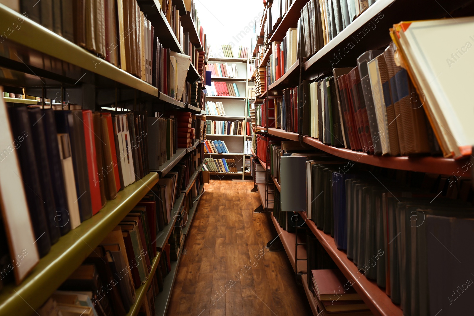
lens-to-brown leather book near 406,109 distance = 26.7 in
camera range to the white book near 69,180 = 27.4 in
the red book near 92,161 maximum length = 10.7 in
